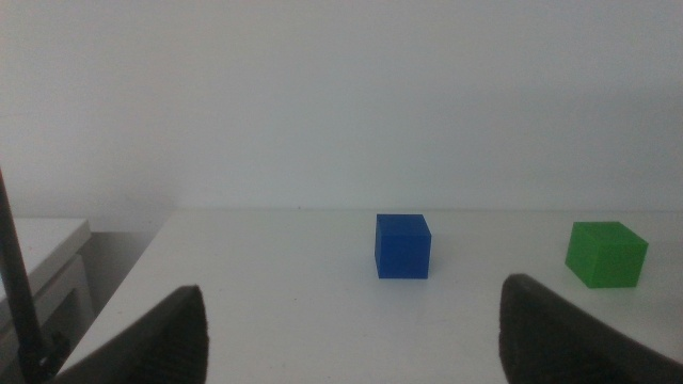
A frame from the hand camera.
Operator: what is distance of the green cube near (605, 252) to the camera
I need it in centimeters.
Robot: Roughly 46.9 centimeters from the viewpoint.
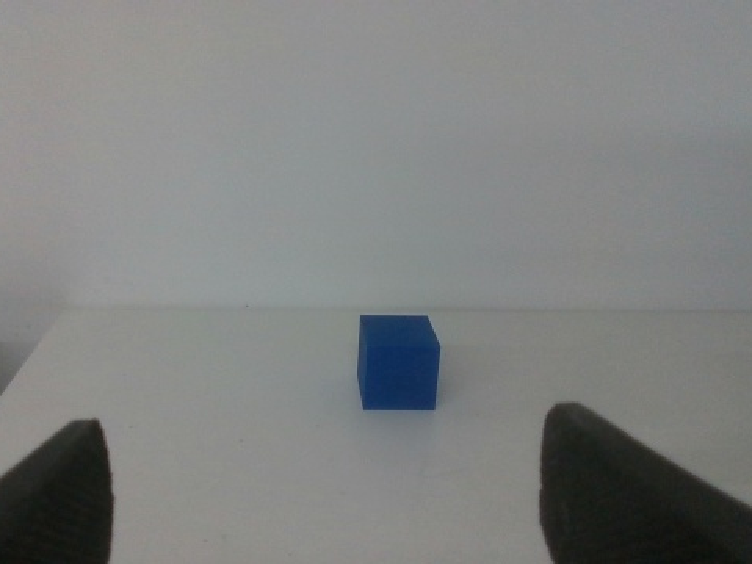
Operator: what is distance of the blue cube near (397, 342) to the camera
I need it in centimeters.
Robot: Roughly 48.8 centimeters from the viewpoint.
